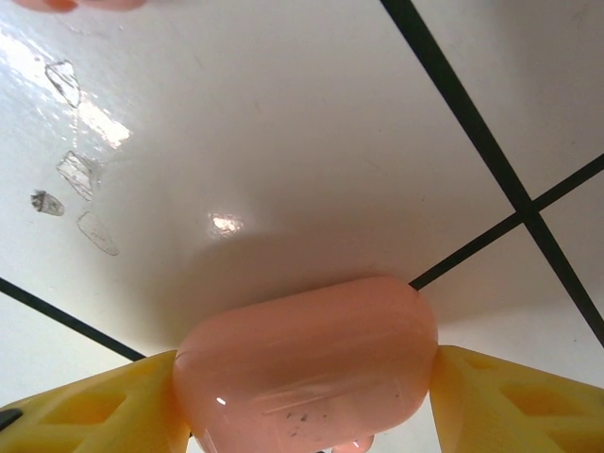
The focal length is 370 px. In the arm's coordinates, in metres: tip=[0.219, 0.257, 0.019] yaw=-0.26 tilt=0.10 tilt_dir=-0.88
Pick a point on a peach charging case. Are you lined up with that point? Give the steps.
Peach charging case: at (311, 344)
Going straight down, the gripper lands at: (309, 368)
Offset right in the image ≈ 0.001 m
Offset up in the image ≈ 0.017 m
Image right, in the arm's axes = (cos(yaw), sin(yaw)) = (cos(-0.26), sin(-0.26)) = (0.966, -0.257)
Image up, in the arm's axes = (-sin(yaw), cos(yaw)) = (0.257, 0.966)
Move = offset right × image right + offset up × image up = 0.001 × (0.966, -0.257) + 0.017 × (0.257, 0.966) = (0.005, 0.016) m
Target = tip + move = (0.219, 0.257) + (0.005, 0.016) = (0.224, 0.273) m
Distance to move = √(0.005² + 0.016²) = 0.017 m
Lined up (within 0.02 m)? 0.017 < 0.02, so yes
